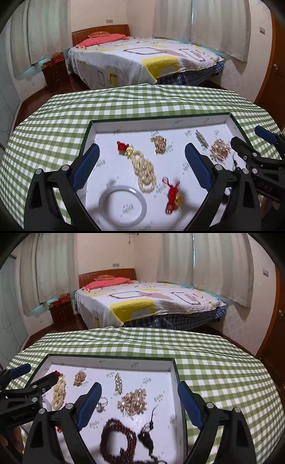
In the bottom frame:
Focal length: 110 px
Estimate depth: the point at (167, 277).
a: 90 cm
b: 240 cm
c: 146 cm
d: 55 cm
c
Estimate depth: the brooch at (133, 401).
a: 5 cm
b: 9 cm
c: 16 cm
d: 3 cm
c
Estimate depth: the point at (145, 370).
a: 22 cm
b: 80 cm
c: 42 cm
a
Estimate depth: the point at (197, 392).
a: 6 cm
b: 10 cm
c: 18 cm
d: 31 cm
c
Estimate depth: the point at (201, 392).
a: 32 cm
b: 18 cm
b
Estimate depth: the point at (177, 280).
a: 74 cm
b: 134 cm
c: 243 cm
b
